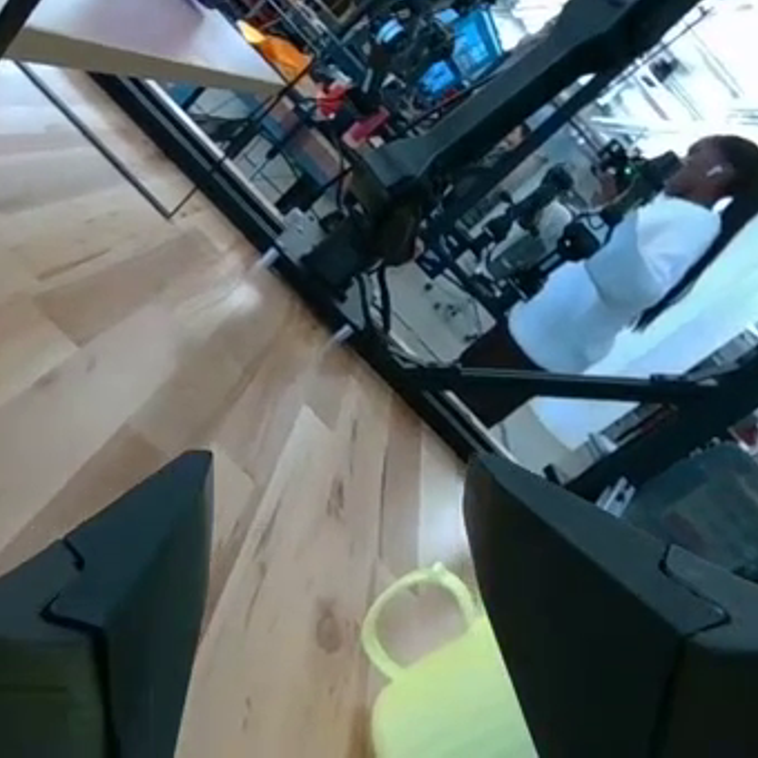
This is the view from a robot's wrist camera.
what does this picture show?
a tilted view from a gripper over a wooden table, with a yellow-green looped item, black robotic equipment and a person in a white top in the background.

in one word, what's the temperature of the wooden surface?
can't tell

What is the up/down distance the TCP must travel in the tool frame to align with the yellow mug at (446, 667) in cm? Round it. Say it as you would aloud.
down by nineteen centimetres

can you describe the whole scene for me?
a gripper with two dark jaws is over a light wooden surface, with a yellow-green object that has a loop handle near the right jaw. black metal frames and arms run along the edge of the surface. behind them is a cluttered, bright workspace where a person in a white top is standing.

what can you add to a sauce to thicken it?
a cornstarch slurry

